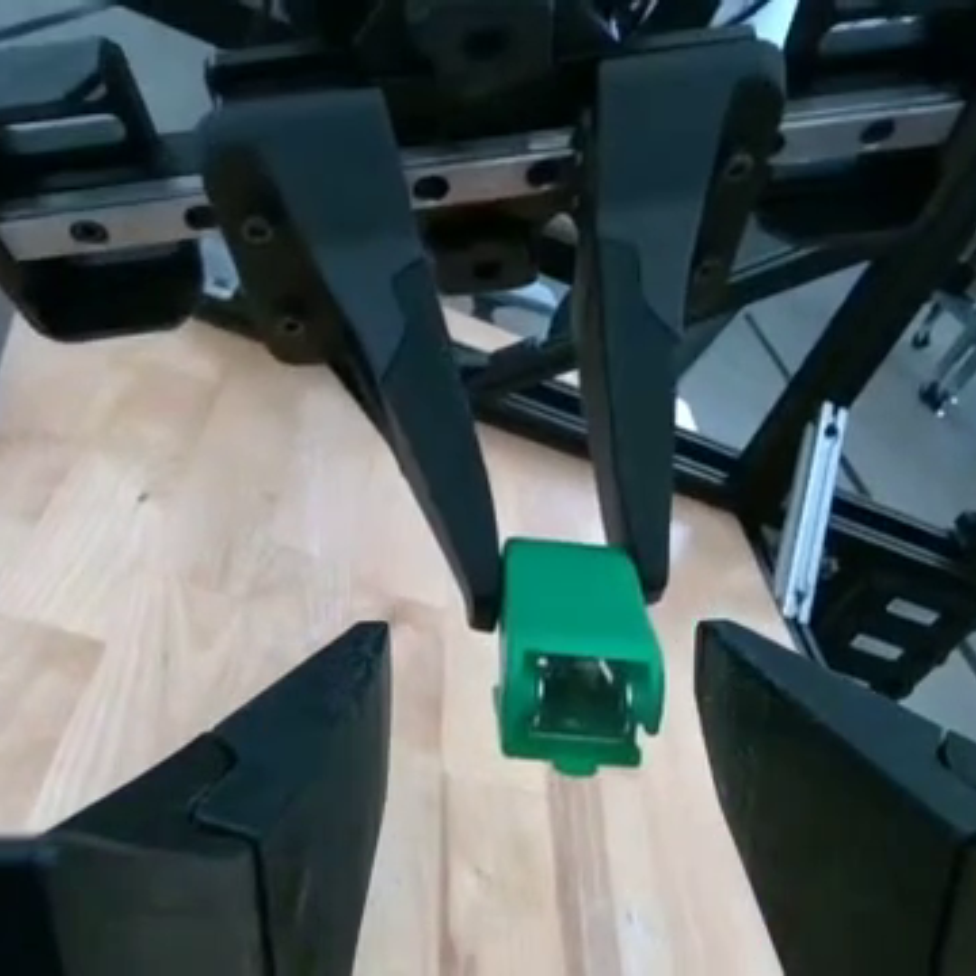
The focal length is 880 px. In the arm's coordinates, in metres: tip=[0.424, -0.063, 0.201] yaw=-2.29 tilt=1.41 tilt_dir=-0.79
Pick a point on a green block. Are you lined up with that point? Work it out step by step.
Green block: pixel (581, 660)
Going straight down, the gripper lands at: (541, 649)
Gap right in the picture ~ 0.001 m
Gap up in the picture ~ -0.010 m
Picture right, in the arm's axes = (cos(yaw), sin(yaw)) = (cos(-2.29), sin(-2.29)) = (-0.659, -0.752)
Picture up, in the arm's axes = (-sin(yaw), cos(yaw)) = (0.752, -0.659)
Move = gap right * picture right + gap up * picture up = 0.001 * (-0.659, -0.752) + (-0.010) * (0.752, -0.659) = (-0.008, 0.006) m
New position = tip + move = (0.424, -0.063) + (-0.008, 0.006) = (0.416, -0.057) m
Distance to move = sqrt((-0.008)**2 + 0.006**2) = 0.010 m
Lined up (within 0.02 m)? 0.010 < 0.02, so yes
